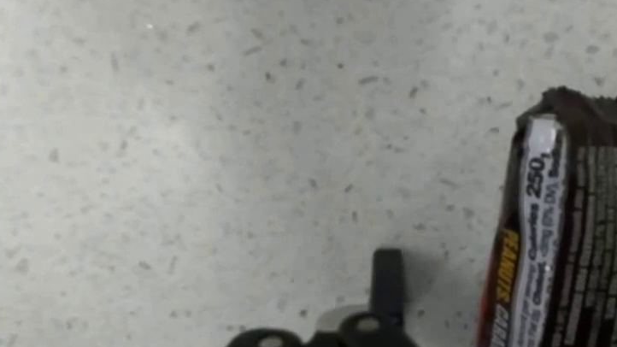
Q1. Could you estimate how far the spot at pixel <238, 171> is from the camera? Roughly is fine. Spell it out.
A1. Sixteen centimetres

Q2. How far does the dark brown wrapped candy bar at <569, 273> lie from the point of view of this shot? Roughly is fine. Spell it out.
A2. Thirteen centimetres

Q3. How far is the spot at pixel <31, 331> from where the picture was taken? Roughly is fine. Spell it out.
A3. Eighteen centimetres

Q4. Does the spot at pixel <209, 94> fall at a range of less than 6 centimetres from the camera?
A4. No

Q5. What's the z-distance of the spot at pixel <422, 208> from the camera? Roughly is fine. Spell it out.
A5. Sixteen centimetres

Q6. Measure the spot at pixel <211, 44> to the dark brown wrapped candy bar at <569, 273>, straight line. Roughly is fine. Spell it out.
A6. Ten centimetres

